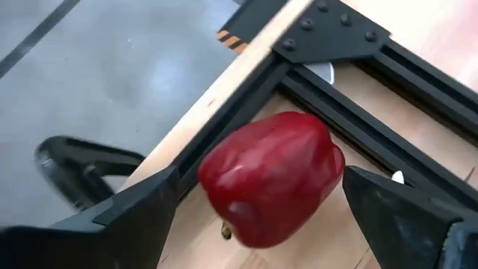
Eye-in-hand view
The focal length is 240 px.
The red fruit at 271,171: how far in front of the fingers, along the direction the hand points?
a) 2 cm
b) 1 cm
-> b) 1 cm
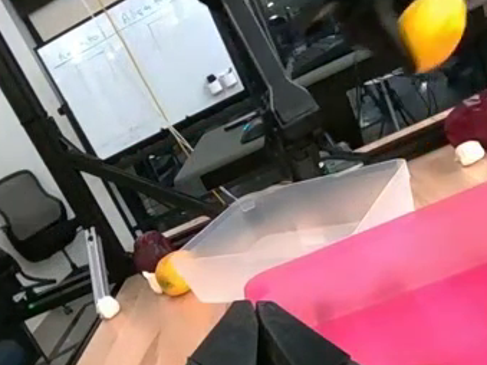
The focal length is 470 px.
The yellow lemon at 433,17: how far in front of the fingers, along the direction the hand points?
a) 32 cm
b) 65 cm
-> a) 32 cm
